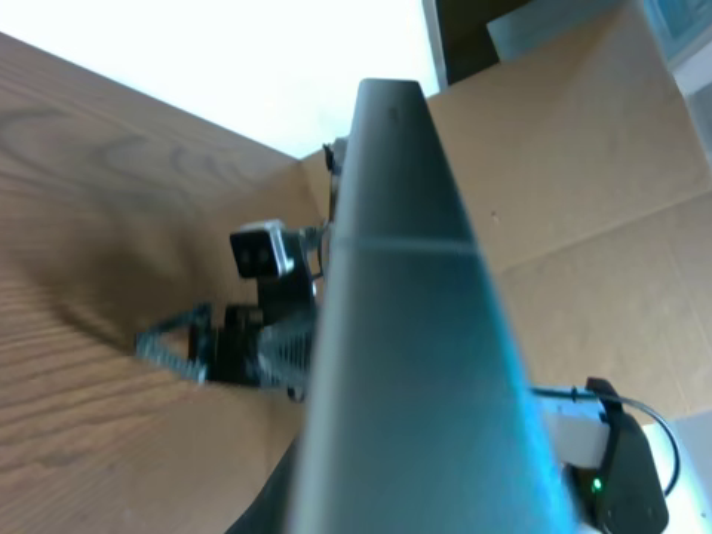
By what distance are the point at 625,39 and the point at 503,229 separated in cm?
43.0

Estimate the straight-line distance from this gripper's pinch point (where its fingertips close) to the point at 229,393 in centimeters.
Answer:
46.6

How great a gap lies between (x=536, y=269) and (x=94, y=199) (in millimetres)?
842

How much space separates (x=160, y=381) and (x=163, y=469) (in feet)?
0.25

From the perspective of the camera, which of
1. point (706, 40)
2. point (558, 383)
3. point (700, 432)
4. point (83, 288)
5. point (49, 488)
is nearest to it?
point (49, 488)

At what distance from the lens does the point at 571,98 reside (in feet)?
3.14

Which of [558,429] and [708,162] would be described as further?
[708,162]

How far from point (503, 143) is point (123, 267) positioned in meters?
0.81

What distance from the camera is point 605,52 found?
3.061 feet

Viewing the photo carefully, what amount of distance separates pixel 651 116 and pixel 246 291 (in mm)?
828

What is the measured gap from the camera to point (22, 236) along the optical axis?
35.8cm

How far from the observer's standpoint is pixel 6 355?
31.2cm

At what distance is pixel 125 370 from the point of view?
402mm

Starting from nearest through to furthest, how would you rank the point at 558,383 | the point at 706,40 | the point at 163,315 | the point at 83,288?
the point at 83,288 < the point at 163,315 < the point at 558,383 < the point at 706,40

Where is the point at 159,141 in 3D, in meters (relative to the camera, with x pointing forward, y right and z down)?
(0.590, -0.240, -0.153)

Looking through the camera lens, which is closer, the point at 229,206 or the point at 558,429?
the point at 558,429

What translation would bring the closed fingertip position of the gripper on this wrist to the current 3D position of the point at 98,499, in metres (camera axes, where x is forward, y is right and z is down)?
(0.238, -0.179, 0.127)

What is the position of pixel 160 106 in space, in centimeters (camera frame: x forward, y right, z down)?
(62.4, -25.2, -20.8)

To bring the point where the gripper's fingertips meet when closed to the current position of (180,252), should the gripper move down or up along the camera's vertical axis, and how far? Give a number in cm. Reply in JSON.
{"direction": "up", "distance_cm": 5.0}

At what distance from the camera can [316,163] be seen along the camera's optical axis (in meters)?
1.15

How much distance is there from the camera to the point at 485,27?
2.64m

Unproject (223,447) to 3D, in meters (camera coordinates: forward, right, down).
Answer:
(0.482, -0.133, 0.180)

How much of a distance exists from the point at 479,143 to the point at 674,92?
36.9 centimetres

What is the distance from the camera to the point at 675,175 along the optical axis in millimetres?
906

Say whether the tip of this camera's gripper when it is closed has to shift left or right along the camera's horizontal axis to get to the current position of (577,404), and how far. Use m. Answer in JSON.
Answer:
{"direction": "right", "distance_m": 0.199}

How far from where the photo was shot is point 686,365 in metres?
0.93

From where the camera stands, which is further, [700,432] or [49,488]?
[700,432]
